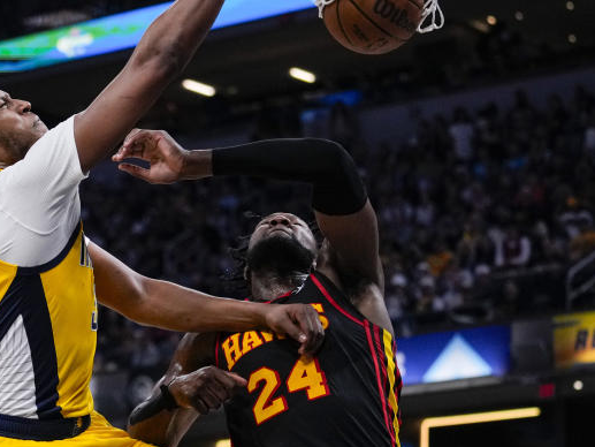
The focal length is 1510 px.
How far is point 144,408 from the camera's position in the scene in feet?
16.8

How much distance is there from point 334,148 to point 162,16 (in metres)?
0.82

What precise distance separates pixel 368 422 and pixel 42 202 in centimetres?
136

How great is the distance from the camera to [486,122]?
24256 mm

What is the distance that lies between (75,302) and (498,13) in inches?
887

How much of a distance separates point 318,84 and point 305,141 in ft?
80.5

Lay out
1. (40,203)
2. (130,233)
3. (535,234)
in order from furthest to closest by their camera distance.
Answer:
(130,233)
(535,234)
(40,203)

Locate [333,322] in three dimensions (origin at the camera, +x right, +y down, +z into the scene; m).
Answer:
(0.12, 0.33, 5.10)

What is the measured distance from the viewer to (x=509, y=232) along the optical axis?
20.3m

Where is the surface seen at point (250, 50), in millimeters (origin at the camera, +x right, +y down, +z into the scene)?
(-879, -3226, 28124)

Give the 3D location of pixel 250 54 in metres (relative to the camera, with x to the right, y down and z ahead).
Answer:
(-0.89, -3.17, 28.36)

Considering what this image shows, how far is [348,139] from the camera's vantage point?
26857 mm

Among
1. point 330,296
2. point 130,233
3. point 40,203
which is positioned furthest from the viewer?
point 130,233

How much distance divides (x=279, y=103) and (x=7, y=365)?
25.5 metres

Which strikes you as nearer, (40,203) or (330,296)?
(40,203)

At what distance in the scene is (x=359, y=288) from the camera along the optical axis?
5252 mm

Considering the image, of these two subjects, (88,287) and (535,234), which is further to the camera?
(535,234)

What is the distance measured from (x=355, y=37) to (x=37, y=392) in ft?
6.33

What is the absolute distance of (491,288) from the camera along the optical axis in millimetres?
19106

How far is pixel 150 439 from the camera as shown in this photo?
514cm

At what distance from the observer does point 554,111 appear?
76.0 ft

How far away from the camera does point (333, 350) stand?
507cm

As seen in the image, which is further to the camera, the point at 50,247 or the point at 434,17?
the point at 434,17
